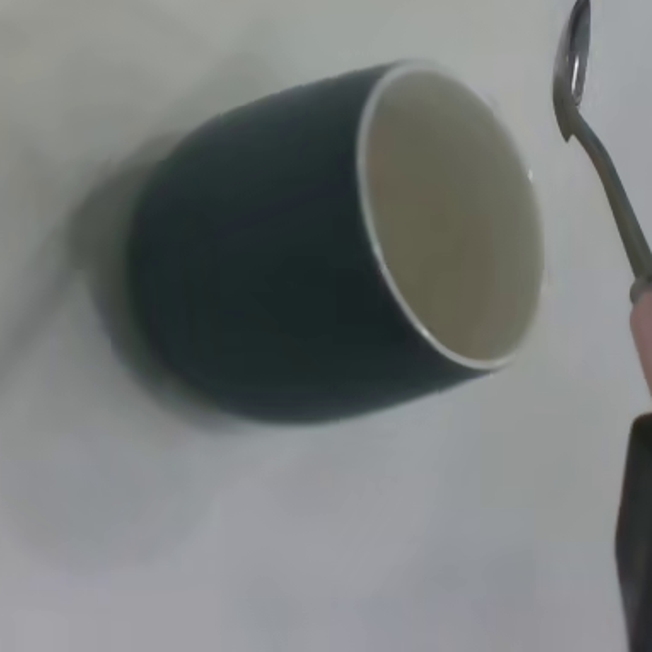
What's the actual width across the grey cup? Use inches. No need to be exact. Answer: About 5 inches.
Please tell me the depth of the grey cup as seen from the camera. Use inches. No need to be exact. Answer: About 10 inches.
